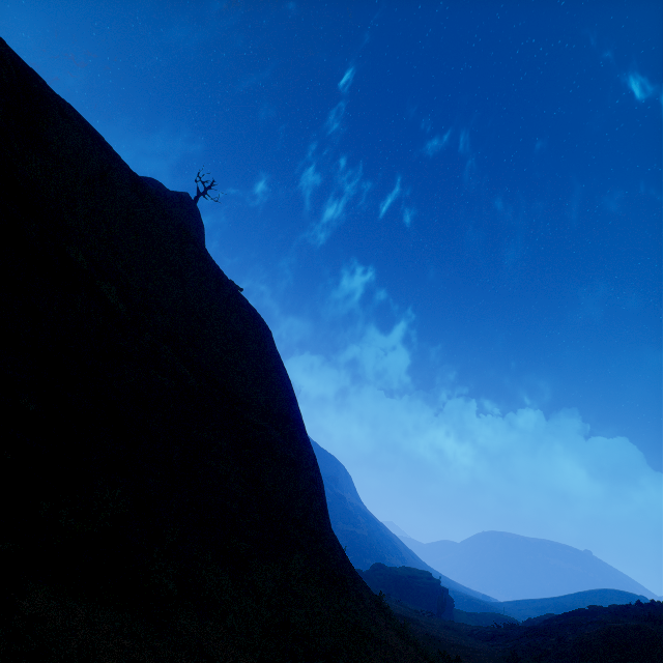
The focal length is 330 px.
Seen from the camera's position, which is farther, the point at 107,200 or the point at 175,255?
the point at 175,255

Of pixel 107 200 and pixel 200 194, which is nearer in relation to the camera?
pixel 107 200

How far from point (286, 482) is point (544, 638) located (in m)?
18.3

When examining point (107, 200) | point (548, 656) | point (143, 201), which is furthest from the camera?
point (548, 656)

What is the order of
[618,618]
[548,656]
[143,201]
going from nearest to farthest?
[143,201], [548,656], [618,618]

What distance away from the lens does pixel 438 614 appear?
42.0 metres

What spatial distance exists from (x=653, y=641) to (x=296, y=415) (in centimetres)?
1648

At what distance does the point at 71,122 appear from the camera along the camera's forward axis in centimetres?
887

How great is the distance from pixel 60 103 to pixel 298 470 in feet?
45.7

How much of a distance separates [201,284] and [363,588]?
1425 cm

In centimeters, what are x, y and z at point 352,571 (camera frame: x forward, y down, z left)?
(1241, 898, -80)

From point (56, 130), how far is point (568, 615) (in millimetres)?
39572

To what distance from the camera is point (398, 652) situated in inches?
316

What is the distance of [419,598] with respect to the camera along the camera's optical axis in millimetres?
52875

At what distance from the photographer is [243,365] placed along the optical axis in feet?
52.8

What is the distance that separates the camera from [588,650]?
12.8m

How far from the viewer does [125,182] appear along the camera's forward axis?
11.6 m

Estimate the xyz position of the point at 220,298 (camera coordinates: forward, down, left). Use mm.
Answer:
(17359, -1709, 5832)

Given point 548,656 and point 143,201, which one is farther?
point 548,656

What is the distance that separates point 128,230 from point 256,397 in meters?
8.48

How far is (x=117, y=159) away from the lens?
12.1 metres

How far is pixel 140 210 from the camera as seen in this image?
40.6 ft

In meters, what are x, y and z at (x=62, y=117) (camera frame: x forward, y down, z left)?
(8.48, -5.47, 6.87)
